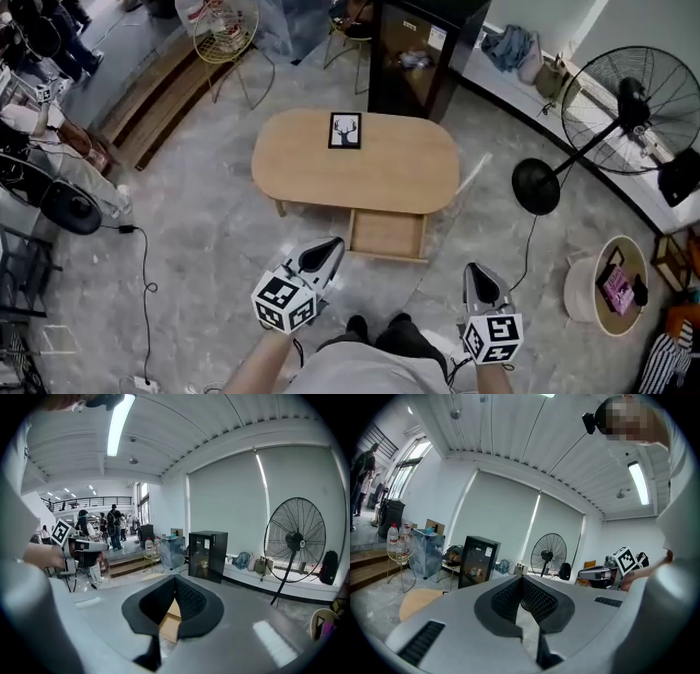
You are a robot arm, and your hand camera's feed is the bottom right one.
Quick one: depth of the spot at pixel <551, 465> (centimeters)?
150.0 cm from the camera.
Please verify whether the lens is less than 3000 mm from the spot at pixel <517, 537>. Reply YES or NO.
YES
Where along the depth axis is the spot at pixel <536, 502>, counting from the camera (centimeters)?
The spot at pixel <536, 502> sits about 204.9 cm away.
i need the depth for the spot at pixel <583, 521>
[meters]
Close to 2.456 m.
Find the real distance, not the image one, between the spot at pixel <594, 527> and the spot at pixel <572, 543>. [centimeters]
Best guess: 104.9 cm.
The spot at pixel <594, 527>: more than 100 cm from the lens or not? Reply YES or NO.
YES
